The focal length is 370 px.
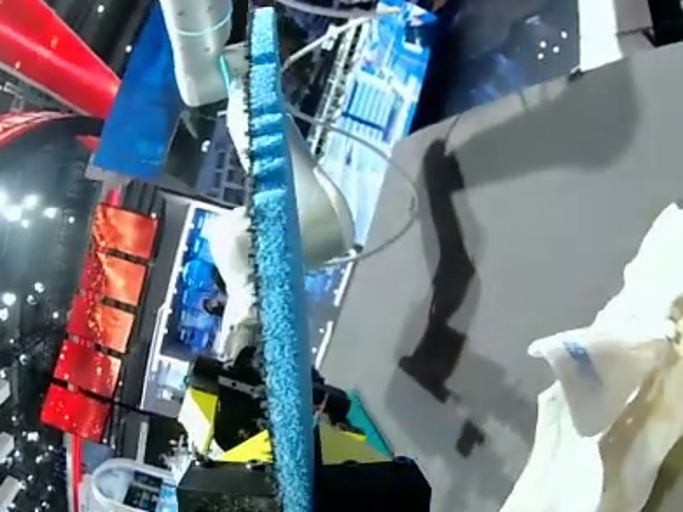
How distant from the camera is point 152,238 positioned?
5.172 meters

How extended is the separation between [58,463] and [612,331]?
25.408 feet

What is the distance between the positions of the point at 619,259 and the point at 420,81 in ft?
8.444

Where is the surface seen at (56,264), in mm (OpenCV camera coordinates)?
(-4447, 23, 4558)

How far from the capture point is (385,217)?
919 millimetres

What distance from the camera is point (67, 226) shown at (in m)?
4.570

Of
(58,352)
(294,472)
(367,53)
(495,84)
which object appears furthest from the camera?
(58,352)

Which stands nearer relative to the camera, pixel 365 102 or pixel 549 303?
pixel 549 303

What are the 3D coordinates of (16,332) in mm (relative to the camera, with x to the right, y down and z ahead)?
(-4770, 999, 3788)

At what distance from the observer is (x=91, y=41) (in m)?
3.494

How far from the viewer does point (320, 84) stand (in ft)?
8.345

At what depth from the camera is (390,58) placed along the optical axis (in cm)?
242.3

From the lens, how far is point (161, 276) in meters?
5.241

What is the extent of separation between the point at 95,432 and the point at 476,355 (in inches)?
261.70

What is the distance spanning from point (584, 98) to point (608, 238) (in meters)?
0.192

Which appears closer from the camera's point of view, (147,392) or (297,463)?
(297,463)

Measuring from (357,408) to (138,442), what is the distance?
20.481 ft

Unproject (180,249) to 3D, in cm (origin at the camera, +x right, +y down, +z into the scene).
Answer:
(-245.8, -14.2, 531.5)

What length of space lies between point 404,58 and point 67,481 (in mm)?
7964

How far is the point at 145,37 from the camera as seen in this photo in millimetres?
2051

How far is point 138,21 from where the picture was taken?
409.3 cm

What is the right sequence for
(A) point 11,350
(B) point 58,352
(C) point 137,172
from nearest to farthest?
(C) point 137,172, (A) point 11,350, (B) point 58,352

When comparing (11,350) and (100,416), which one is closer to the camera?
(11,350)
